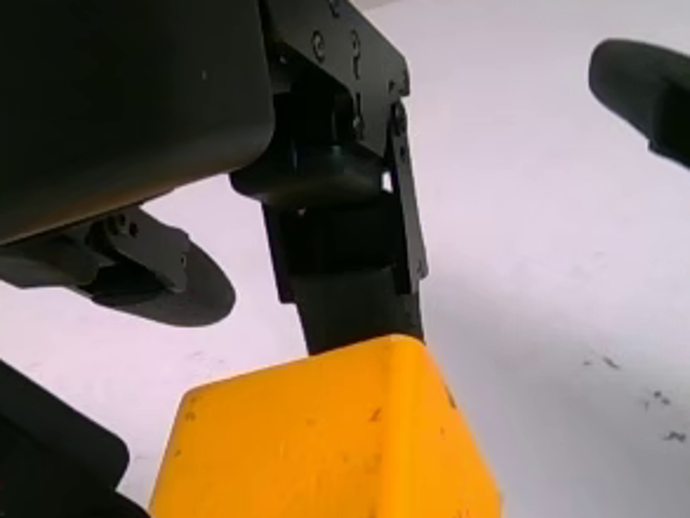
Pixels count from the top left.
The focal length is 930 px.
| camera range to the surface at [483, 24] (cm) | 59.2 |
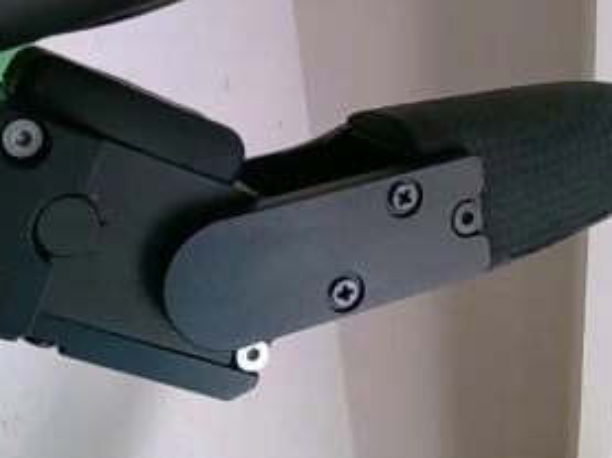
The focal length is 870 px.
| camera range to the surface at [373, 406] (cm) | 82.8 |
